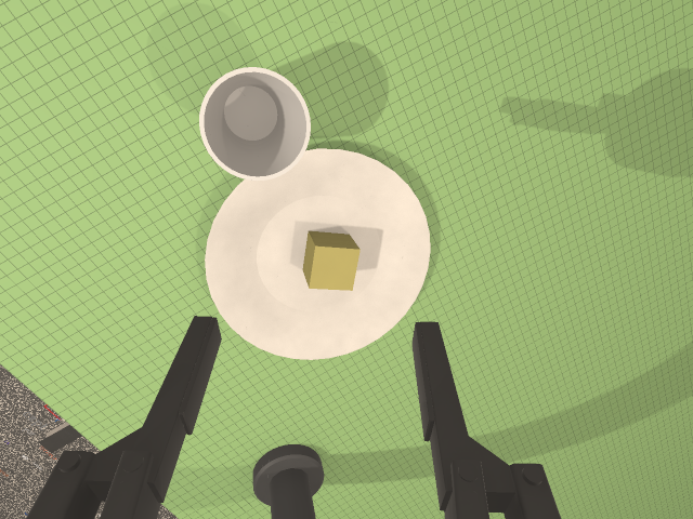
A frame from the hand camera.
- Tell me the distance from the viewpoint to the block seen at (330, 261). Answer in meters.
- Approximately 0.42 m.
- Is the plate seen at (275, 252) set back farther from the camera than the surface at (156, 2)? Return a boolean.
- True
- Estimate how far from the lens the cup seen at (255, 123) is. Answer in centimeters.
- That's 40 cm.
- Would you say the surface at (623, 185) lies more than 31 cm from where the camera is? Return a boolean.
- True
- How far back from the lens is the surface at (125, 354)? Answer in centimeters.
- About 46 cm from the camera.
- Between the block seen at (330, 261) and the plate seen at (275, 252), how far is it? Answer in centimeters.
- Around 7 cm, point to point.
